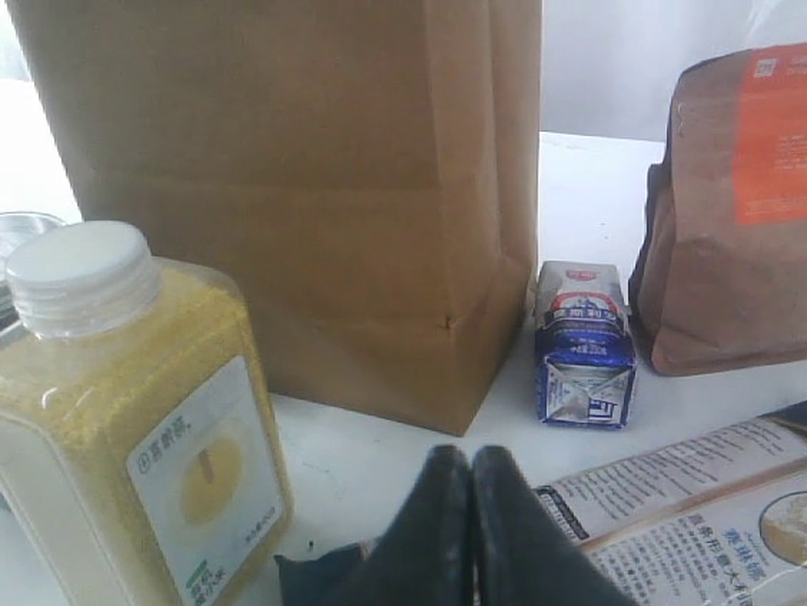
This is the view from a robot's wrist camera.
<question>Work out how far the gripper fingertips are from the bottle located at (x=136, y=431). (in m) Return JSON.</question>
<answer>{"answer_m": 0.144}</answer>
